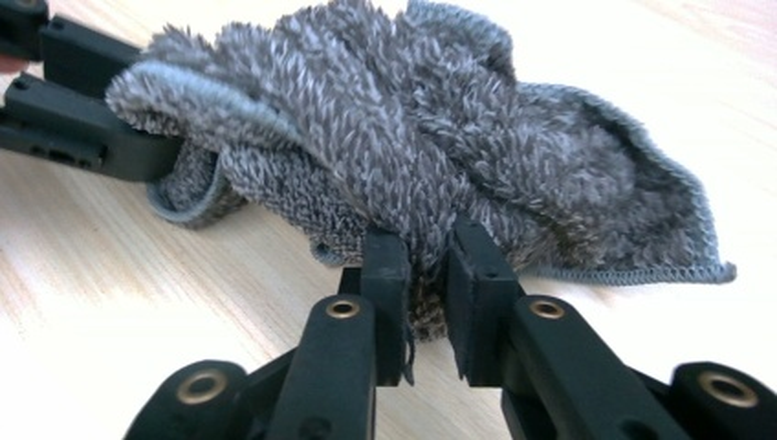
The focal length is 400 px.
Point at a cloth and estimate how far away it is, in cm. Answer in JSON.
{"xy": [413, 138], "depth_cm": 9.3}
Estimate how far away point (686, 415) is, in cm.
5.5
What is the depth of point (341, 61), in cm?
9.3
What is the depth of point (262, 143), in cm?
9.3
